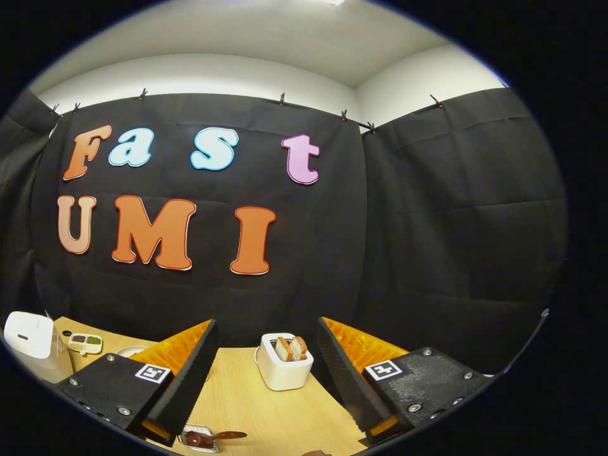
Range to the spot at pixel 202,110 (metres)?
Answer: It's roughly 0.700 m from the lens.
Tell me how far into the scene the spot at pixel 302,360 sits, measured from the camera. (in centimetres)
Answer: Looks like 44.9 cm.
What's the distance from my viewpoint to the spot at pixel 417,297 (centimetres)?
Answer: It's 66.9 cm away.
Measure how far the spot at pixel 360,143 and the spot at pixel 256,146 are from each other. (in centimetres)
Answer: roughly 59.9 cm
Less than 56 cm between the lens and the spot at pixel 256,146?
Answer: no
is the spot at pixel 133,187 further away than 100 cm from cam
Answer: no
